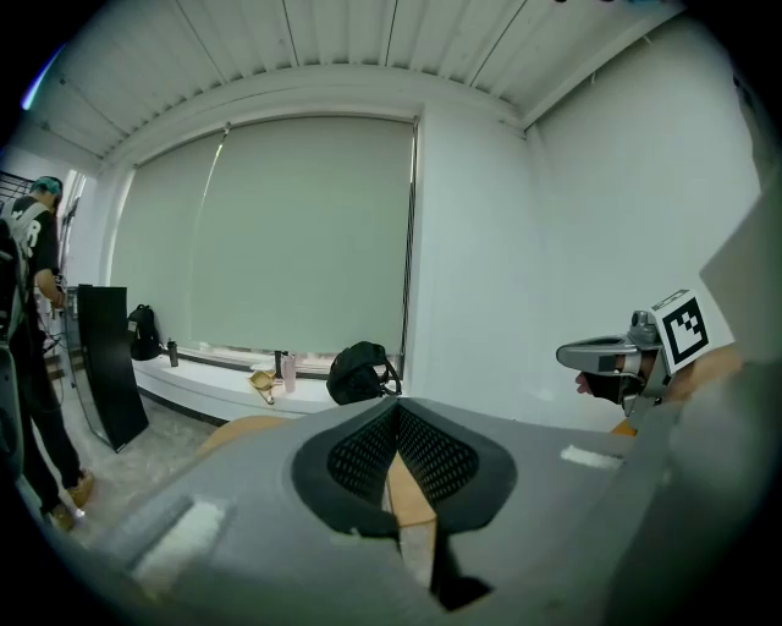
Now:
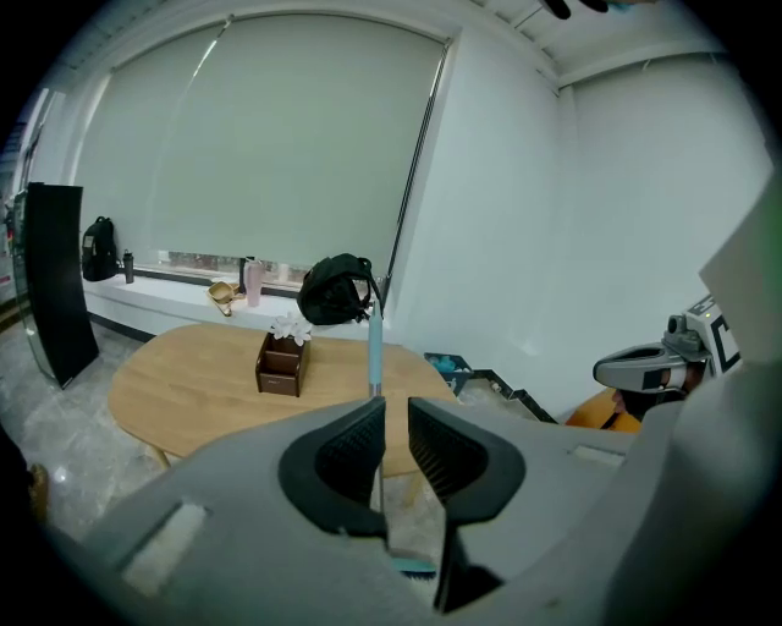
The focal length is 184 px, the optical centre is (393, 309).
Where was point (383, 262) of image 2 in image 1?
[395, 341]
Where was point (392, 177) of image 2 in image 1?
[392, 268]
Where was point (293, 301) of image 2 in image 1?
[323, 383]
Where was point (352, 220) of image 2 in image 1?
[364, 311]
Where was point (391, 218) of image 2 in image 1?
[396, 303]
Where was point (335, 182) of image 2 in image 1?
[345, 282]
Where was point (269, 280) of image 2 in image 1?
[299, 362]
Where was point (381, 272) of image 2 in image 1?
[395, 350]
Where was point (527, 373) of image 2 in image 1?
[547, 417]
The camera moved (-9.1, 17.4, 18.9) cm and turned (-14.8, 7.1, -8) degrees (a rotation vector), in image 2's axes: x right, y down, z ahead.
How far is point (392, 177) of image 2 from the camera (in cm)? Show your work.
Match in image 1: (392, 268)
Lens distortion: too large to triangulate
Depth ~ 95.5 cm
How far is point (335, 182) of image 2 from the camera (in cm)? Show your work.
Match in image 1: (345, 282)
Lens distortion: too large to triangulate
Depth ~ 88.6 cm
